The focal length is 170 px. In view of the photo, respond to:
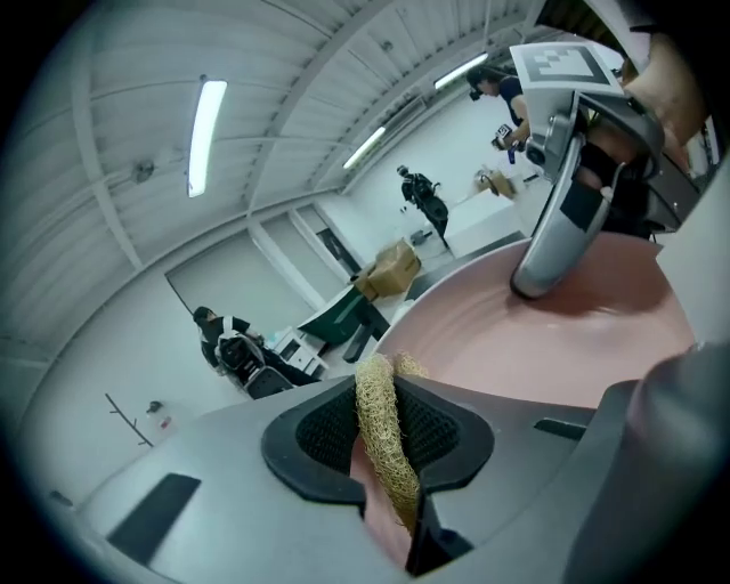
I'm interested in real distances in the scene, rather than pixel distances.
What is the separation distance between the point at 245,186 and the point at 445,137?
4272mm

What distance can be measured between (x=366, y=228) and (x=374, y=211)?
0.57 m

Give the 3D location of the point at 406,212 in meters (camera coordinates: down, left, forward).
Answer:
(-2.192, -0.976, 4.545)

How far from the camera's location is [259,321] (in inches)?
93.83

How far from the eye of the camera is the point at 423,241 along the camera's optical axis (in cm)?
466.2

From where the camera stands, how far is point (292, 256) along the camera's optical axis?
10.343ft

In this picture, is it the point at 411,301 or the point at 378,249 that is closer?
the point at 411,301

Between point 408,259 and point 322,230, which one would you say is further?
point 322,230

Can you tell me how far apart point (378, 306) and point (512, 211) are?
7.483 feet

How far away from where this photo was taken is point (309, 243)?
3530 millimetres

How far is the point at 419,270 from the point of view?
9.981ft

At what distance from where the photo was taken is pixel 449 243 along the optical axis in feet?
5.67

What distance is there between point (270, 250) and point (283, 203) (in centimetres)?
124.0

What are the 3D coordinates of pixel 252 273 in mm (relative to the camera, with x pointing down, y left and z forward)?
(-299, 1990, 2555)

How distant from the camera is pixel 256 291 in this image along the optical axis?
2.50 meters

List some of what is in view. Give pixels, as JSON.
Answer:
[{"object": "glowing ceiling strip light", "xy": [205, 119]}, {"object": "pink plate", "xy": [536, 341]}, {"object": "loofah scrubber", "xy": [380, 434]}, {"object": "straw-coloured fibre scrubber", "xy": [378, 400]}]

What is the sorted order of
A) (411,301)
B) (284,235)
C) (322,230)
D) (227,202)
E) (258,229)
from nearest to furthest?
(411,301) → (227,202) → (258,229) → (284,235) → (322,230)

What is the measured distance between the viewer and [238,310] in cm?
221.3
